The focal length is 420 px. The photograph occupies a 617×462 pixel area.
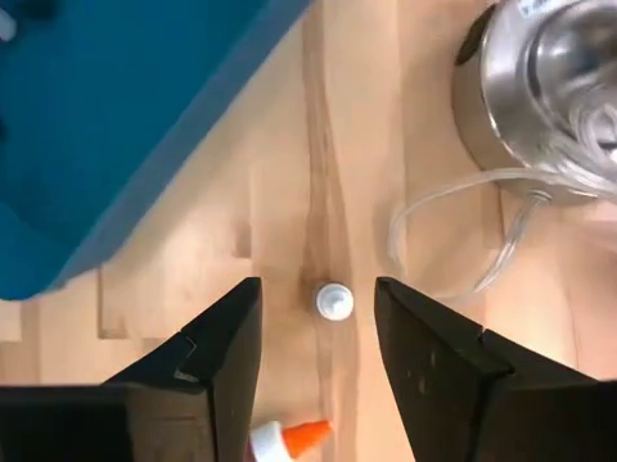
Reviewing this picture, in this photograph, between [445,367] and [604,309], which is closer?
[445,367]

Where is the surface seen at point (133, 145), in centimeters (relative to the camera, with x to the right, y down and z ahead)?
(-10.0, -4.9, 23.4)

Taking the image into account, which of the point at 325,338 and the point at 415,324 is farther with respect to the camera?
the point at 325,338

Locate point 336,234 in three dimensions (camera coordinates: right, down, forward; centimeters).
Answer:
(1.5, 0.2, 23.9)

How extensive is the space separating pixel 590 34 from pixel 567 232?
106 millimetres

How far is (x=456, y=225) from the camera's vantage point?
24.4 centimetres

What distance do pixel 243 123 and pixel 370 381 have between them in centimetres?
16.3

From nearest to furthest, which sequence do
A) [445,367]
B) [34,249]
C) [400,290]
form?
[445,367]
[400,290]
[34,249]

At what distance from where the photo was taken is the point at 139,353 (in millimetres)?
229

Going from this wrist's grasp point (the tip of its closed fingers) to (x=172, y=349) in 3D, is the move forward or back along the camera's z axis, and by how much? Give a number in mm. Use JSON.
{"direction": "back", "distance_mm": 43}

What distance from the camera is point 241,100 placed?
0.239m

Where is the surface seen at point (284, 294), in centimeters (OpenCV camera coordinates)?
(-1.4, 3.6, 23.6)

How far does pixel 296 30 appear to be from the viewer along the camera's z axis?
24.3cm

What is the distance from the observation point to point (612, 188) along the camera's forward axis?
20.5 centimetres

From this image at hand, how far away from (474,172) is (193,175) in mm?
162

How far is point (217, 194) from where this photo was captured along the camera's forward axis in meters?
0.236

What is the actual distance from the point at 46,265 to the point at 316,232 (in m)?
0.146

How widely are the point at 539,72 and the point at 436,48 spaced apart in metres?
0.060

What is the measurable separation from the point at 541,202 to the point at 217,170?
187 mm

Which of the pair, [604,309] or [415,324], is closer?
[415,324]

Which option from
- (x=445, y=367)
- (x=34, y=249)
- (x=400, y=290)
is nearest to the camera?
(x=445, y=367)

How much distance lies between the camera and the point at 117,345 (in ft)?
0.751

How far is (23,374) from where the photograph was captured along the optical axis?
0.738 feet

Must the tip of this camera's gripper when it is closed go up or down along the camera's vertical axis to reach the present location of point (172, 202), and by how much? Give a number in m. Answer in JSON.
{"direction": "up", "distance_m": 0.035}

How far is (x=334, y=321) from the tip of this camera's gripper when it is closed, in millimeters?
131

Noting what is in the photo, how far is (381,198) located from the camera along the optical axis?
242 mm

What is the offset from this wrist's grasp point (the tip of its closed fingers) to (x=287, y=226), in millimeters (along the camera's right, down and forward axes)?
(-17, -21, 128)
